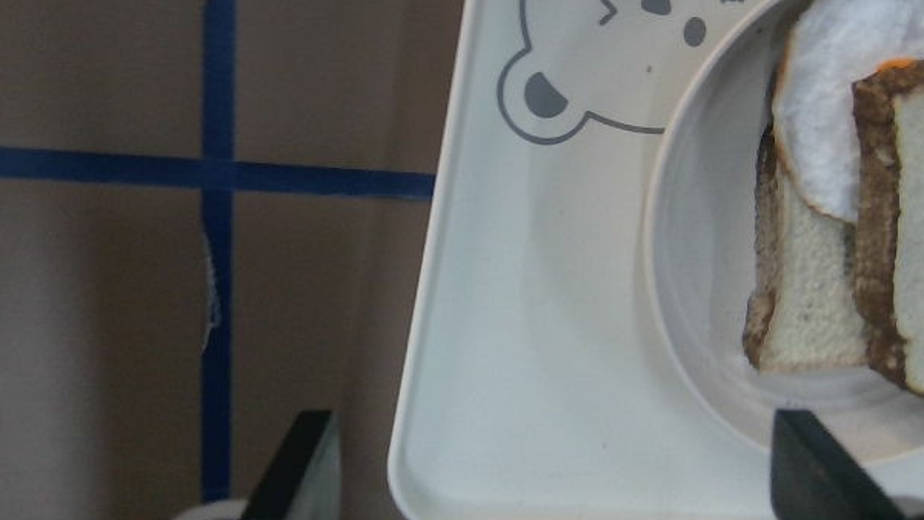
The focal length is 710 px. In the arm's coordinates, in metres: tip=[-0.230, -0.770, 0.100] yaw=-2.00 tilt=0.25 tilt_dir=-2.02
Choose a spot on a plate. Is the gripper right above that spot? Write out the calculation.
Plate: pixel (698, 225)
Spot straight below the gripper: (458, 299)
Gap right in the image: about 0.096 m
Gap up in the image: about 0.021 m
Image right, in the arm's axes = (cos(yaw), sin(yaw)) = (cos(-2.00), sin(-2.00)) = (-0.416, -0.909)
Image up, in the arm's axes = (-sin(yaw), cos(yaw)) = (0.909, -0.416)
Move = gap right * image right + gap up * image up = 0.096 * (-0.416, -0.909) + 0.021 * (0.909, -0.416) = (-0.021, -0.096) m
Goal = tip + move = (-0.230, -0.770) + (-0.021, -0.096) = (-0.251, -0.866) m
Distance to move = sqrt((-0.021)^2 + (-0.096)^2) = 0.098 m
Lined up (within 0.02 m)? 0.098 >= 0.02, so no
